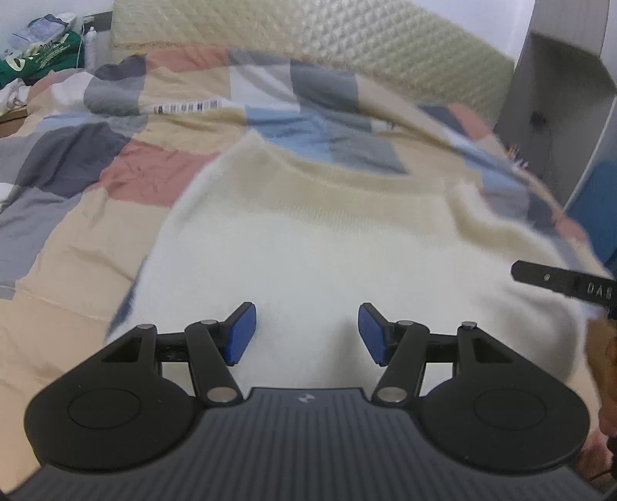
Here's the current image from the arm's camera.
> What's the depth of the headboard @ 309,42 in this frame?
885 mm
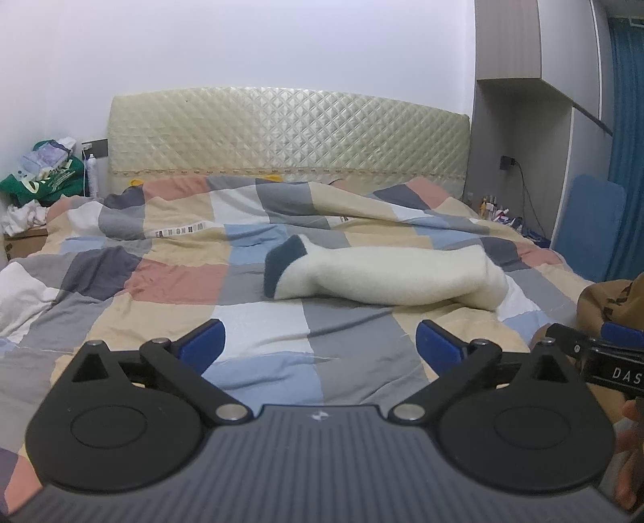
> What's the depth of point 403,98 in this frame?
1394 mm
